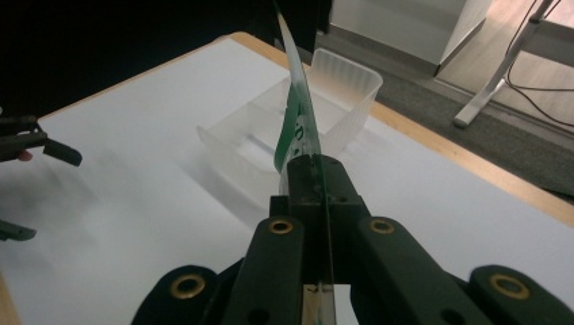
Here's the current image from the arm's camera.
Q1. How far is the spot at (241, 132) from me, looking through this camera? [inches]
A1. Its depth is about 17 inches.

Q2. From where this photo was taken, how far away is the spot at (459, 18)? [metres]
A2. The depth is 1.44 metres.

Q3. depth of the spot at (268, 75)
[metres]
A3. About 0.56 metres from the camera.

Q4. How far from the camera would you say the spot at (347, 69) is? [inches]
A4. Looks like 17 inches.

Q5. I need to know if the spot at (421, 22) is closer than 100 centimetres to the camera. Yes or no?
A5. No

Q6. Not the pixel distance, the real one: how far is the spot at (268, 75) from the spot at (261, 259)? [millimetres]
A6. approx 537 millimetres

